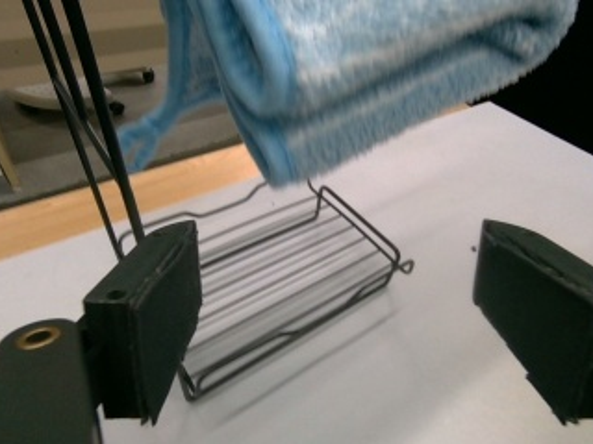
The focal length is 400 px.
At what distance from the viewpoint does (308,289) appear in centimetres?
35.6

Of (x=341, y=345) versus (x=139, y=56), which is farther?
(x=139, y=56)

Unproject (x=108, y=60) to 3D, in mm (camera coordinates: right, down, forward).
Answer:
(-598, -516, 1262)

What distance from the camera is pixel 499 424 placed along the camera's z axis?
0.929ft

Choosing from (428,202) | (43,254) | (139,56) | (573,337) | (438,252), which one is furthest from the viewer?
(139,56)

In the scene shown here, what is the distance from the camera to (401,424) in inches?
10.91

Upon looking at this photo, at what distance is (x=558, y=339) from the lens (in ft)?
0.237

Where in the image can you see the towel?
(365,76)

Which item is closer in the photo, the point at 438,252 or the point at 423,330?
the point at 423,330

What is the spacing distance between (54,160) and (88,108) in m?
0.309

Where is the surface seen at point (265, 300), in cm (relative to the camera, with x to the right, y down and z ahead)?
(-2.6, 6.7, 34.2)

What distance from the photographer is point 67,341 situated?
6.0 cm

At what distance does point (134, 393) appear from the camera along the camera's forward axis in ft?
0.217

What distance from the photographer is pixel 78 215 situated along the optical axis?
0.422 meters

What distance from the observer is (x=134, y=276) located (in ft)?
0.233

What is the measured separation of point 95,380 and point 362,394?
26.0cm

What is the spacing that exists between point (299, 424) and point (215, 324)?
100 millimetres
